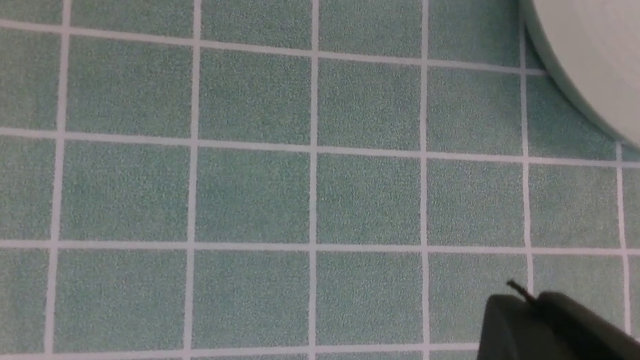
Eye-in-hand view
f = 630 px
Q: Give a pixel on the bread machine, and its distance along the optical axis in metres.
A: not in the image
